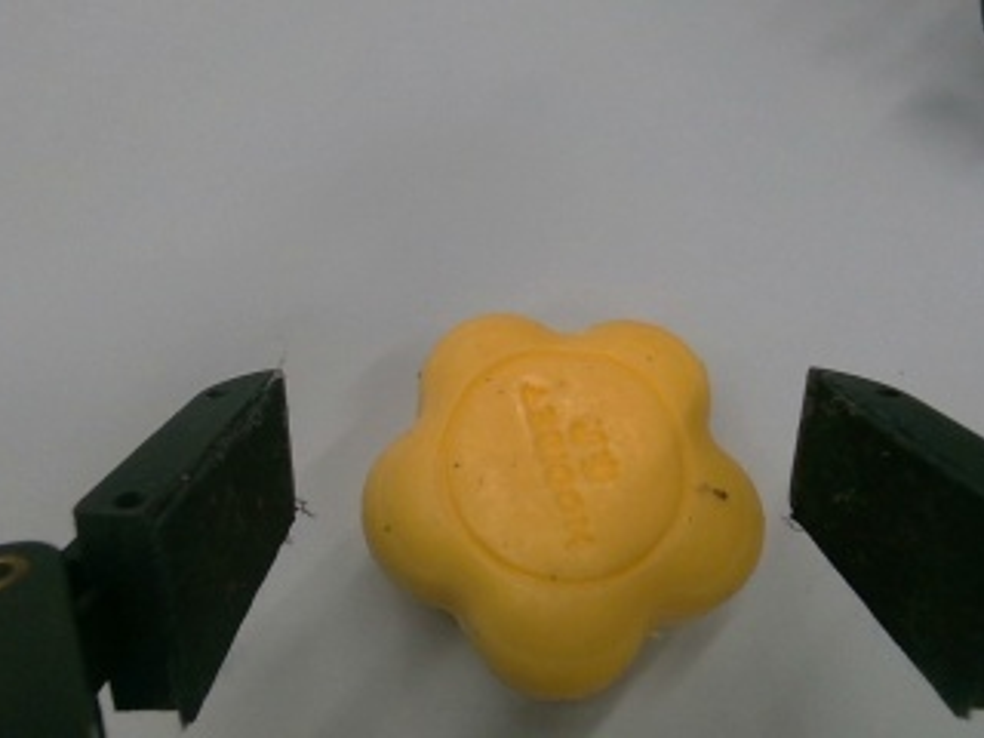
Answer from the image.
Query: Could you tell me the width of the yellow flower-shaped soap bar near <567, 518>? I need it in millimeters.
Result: ~60 mm.
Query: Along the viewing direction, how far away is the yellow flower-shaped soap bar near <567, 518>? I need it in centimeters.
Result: ~10.1 cm.
